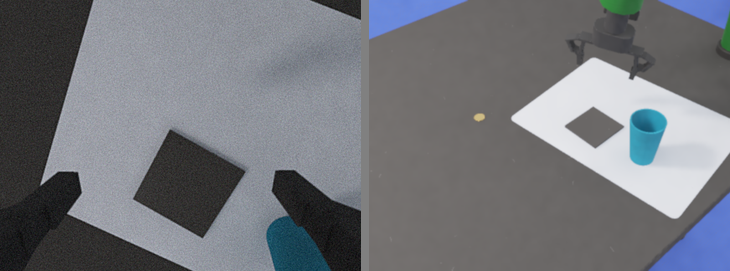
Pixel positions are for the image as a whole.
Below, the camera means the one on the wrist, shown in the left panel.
the tile at (188, 183) z distance from camera (inches): 8.9
more distant: the spot at pixel (229, 109) or the cup at (295, 253): spot at pixel (229, 109)
the spot at pixel (220, 94) depth from viewpoint (inches): 8.3
depth reading for the spot at pixel (137, 9) (inches): 8.2
sensor-to-spot at pixel (229, 250) distance (inches): 9.4
measured depth of the spot at pixel (249, 180) (inches): 8.7
